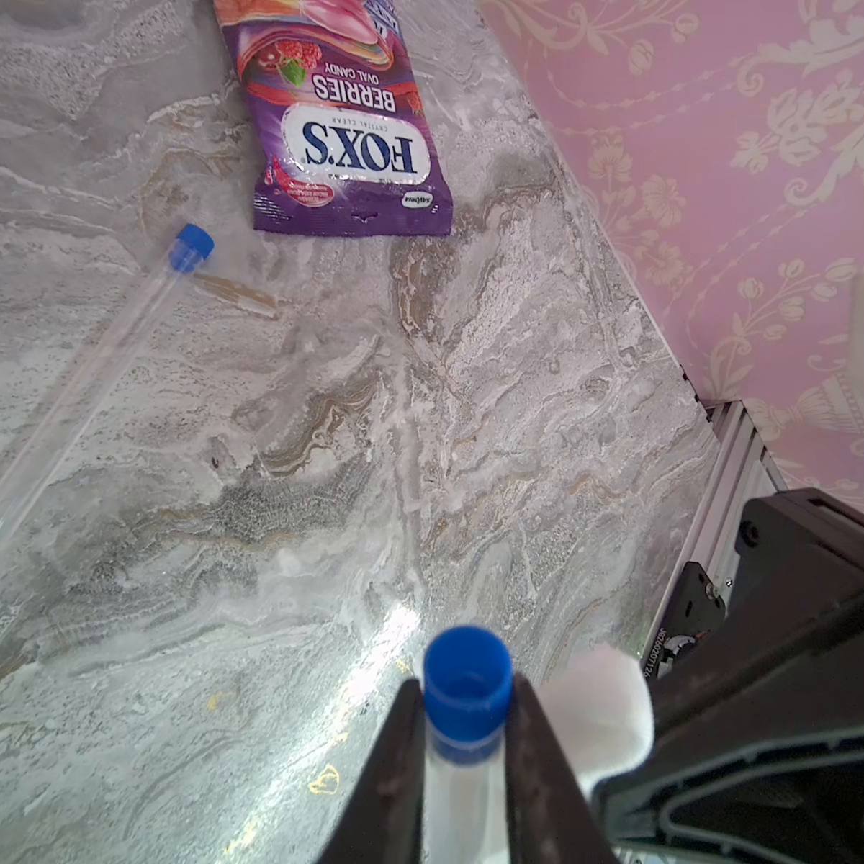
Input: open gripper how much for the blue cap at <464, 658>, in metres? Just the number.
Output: 0.015
